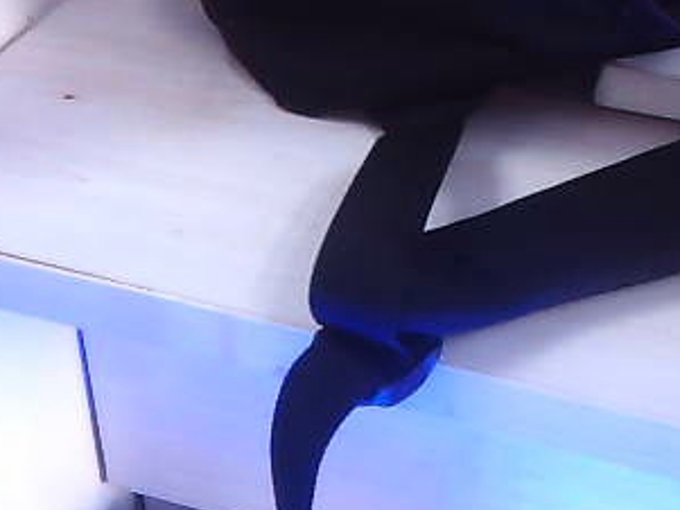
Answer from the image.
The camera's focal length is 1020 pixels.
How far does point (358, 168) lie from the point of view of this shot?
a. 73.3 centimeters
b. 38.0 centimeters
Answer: b. 38.0 centimeters
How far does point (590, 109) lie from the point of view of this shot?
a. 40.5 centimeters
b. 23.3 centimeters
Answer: a. 40.5 centimeters
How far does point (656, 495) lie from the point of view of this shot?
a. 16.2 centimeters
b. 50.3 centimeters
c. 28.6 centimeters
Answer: b. 50.3 centimeters
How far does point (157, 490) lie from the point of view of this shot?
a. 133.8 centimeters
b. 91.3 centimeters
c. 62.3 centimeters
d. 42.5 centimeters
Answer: c. 62.3 centimeters
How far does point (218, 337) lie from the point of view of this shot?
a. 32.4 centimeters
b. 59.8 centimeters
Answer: a. 32.4 centimeters
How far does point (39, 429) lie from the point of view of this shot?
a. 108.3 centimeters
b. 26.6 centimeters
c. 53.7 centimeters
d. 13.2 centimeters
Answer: c. 53.7 centimeters
